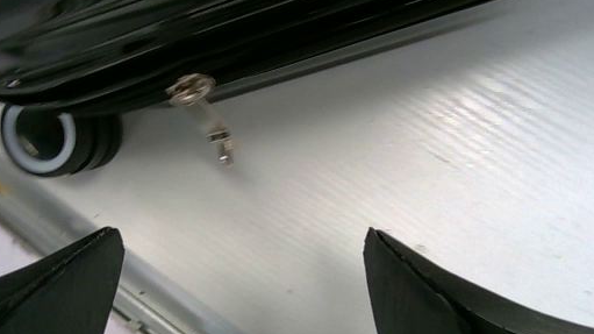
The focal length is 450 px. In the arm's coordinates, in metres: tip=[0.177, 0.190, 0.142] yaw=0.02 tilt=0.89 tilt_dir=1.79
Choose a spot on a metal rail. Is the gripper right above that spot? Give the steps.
Metal rail: at (181, 332)
Going straight down, the gripper lands at: (299, 215)
Offset right in the image ≈ -0.077 m
Offset up in the image ≈ -0.079 m
Image right, in the arm's axes = (cos(yaw), sin(yaw)) = (cos(0.02), sin(0.02)) = (1.000, 0.020)
Image up, in the arm's axes = (-sin(yaw), cos(yaw)) = (-0.020, 1.000)
Move = offset right × image right + offset up × image up = -0.077 × (1.000, 0.020) + (-0.079) × (-0.020, 1.000) = (-0.075, -0.081) m
Goal = tip + move = (0.177, 0.190) + (-0.075, -0.081) = (0.102, 0.109) m
Distance to move = √((-0.075)² + (-0.081)²) = 0.110 m
Lined up (within 0.02 m)? 0.110 ≥ 0.02, so no
